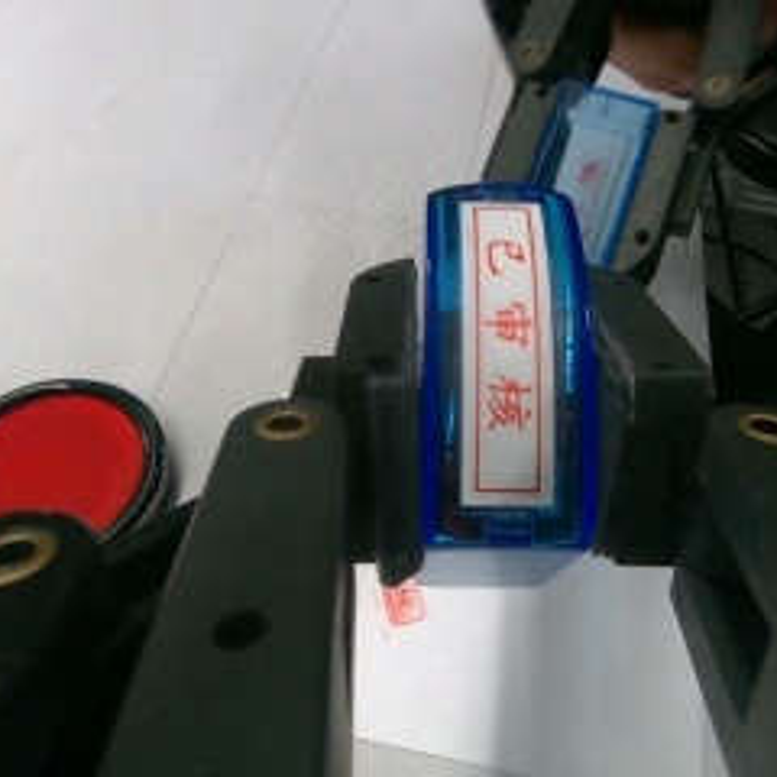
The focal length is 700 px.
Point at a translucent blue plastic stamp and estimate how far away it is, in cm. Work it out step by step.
Location: (509, 370)
Edge pixels: (509, 186), (509, 548)
Span in pixels = 548 - 186 = 362 px
Real span: about 5.3 cm
Distance from the camera = focal length * real span / span in pixels = 700 * 5.3 / 362 = 10.2 cm
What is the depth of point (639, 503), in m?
0.091
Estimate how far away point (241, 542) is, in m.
0.062
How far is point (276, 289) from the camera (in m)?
0.274
